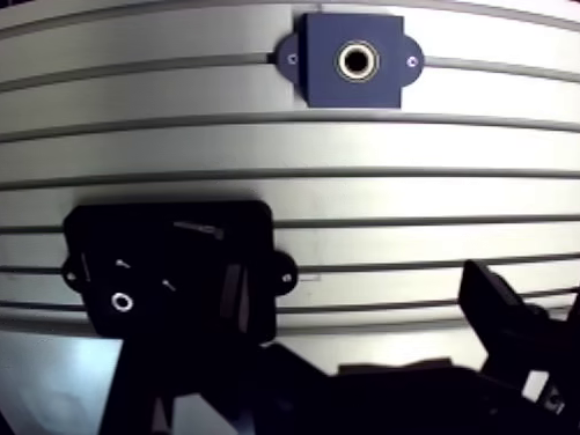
From the viewpoint of this photo, the blue housing at pixel (324, 82) is 13 inches away.
Measured point to point, the black tray at pixel (90, 226) and the blue housing at pixel (324, 82) are 10 inches apart.
From the lens, the bearing at pixel (122, 302) is about 17 inches away.
The black tray at pixel (90, 226) appears at a camera distance of 15 inches.
Of the spot at (459, 344) and the spot at (206, 113), the more distant from the viewpoint is the spot at (459, 344).
The vector from the spot at (309, 233) to the counter at pixel (427, 150) has a length of 5 inches.
